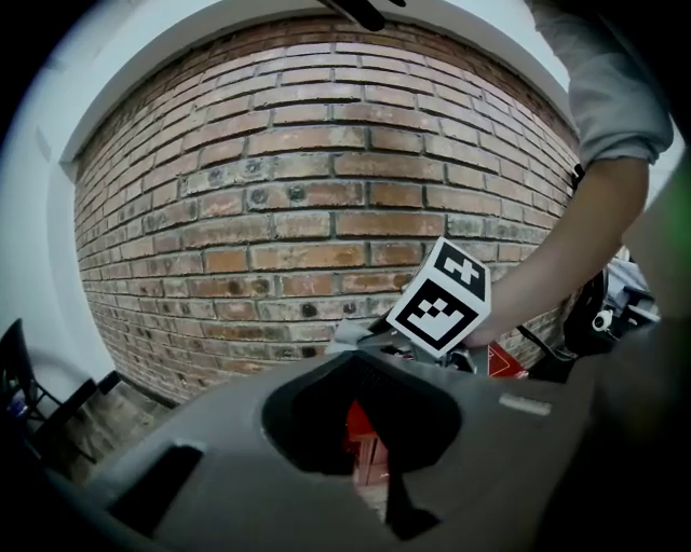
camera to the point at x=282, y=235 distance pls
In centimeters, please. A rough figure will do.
30 centimetres
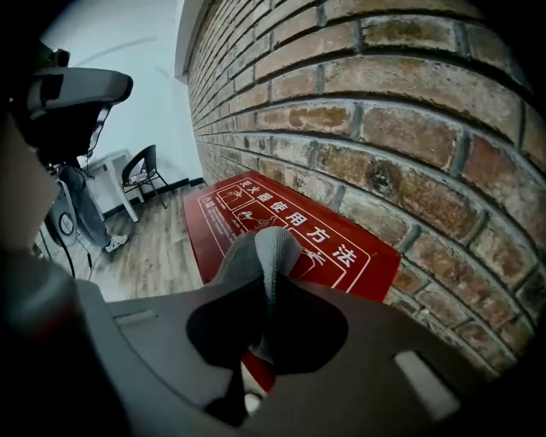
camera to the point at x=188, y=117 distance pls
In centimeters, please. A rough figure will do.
116 centimetres
